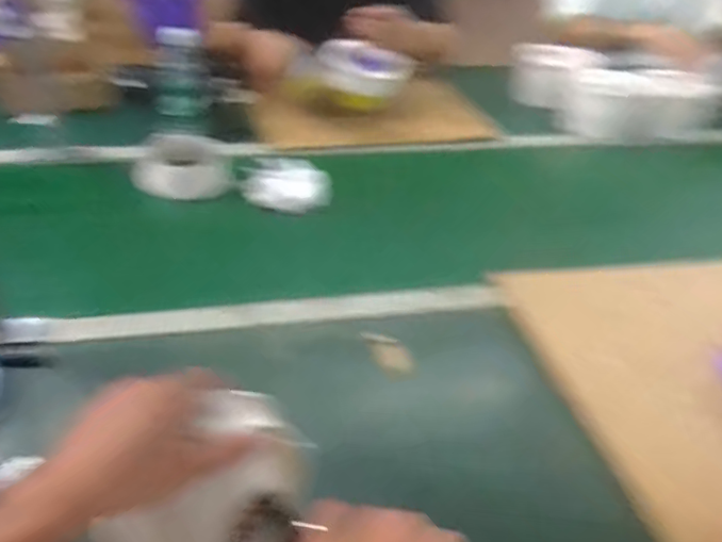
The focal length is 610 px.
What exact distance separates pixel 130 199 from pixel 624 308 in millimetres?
737

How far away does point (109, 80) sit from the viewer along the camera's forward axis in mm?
1287

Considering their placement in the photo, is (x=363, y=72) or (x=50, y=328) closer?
(x=50, y=328)

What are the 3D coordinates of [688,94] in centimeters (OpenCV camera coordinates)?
(63.8, -34.8, 127.4)

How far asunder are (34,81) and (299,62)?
61.7 cm

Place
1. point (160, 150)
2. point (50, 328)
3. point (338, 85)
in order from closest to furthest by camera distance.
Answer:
1. point (50, 328)
2. point (160, 150)
3. point (338, 85)

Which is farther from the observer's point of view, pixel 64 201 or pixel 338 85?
pixel 338 85

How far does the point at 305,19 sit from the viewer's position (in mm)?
1439

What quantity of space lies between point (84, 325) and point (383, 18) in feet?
2.838

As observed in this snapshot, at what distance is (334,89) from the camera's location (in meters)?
1.234

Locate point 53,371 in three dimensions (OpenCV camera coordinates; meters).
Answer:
(-0.332, 0.108, 0.635)

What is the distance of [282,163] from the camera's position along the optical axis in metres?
1.009

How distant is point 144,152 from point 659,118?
1000 mm

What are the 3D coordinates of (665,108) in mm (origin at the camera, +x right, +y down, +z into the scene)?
(590, -320, 1264)

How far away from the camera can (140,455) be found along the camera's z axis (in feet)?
1.175

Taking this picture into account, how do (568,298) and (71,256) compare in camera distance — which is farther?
(71,256)

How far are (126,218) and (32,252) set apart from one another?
0.148 meters

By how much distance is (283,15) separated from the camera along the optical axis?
1461 mm

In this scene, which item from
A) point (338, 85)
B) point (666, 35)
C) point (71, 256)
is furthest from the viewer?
point (666, 35)

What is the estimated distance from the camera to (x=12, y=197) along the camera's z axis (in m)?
0.947

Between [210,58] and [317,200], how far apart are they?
407 millimetres

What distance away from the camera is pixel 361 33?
48.70 inches

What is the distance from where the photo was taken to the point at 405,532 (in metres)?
0.355
